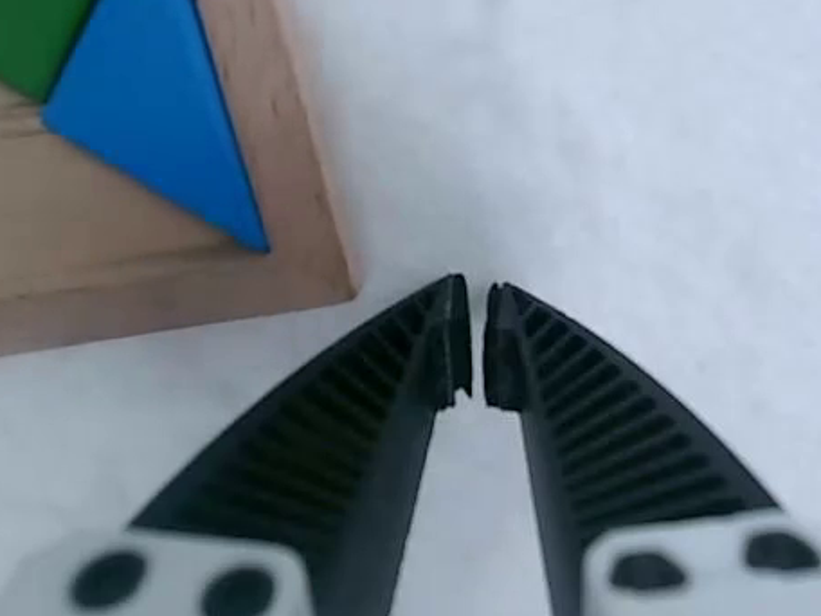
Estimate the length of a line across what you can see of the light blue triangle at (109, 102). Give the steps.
Real span ≈ 2.5 cm
Opposite edges: (46, 121), (213, 71)
Span in pixels = √((213 − 46)² + (121 − 71)²) = 174 px
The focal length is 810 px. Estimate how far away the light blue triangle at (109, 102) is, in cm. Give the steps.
Depth = focal length × real span ÷ span in pixels = 810 × 2.5 ÷ 174 = 11.6 cm
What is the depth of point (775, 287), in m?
0.128
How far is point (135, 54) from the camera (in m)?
0.107
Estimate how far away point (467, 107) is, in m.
0.118
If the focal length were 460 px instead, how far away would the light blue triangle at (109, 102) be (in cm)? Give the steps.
Depth = focal length × real span ÷ span in pixels = 460 × 2.5 ÷ 174 = 6.6 cm
